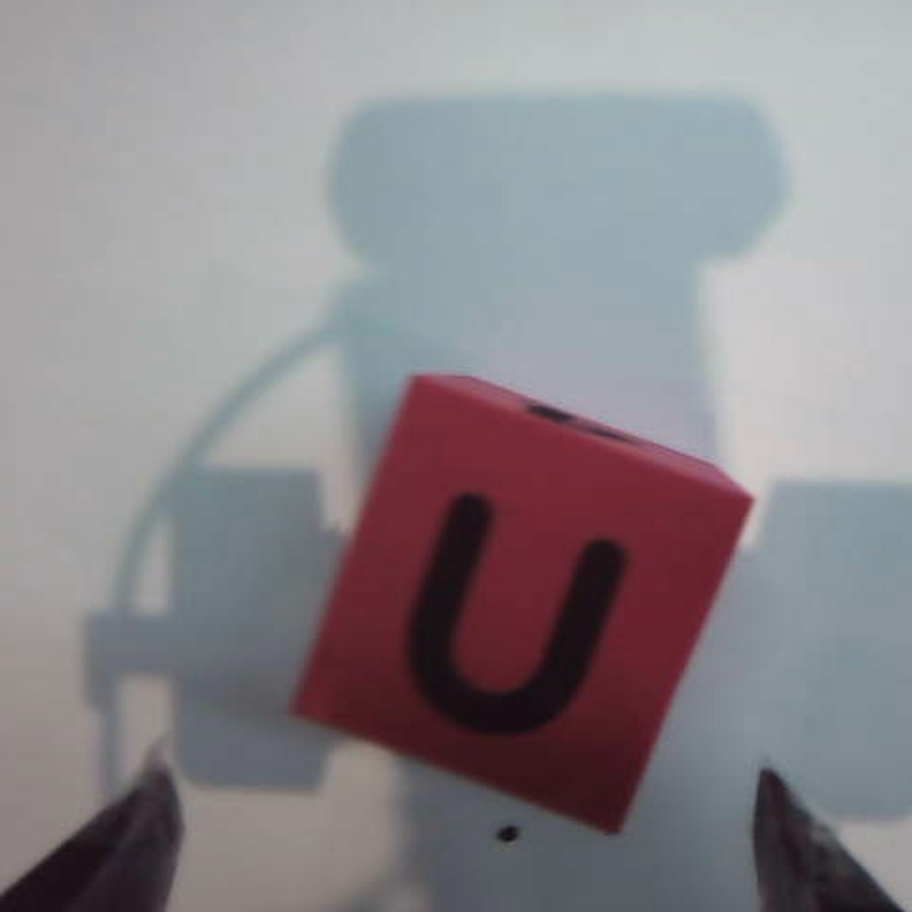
Can you tell me the distance from the gripper's fingers to the red block located at (538, 555)?

3.3 cm.

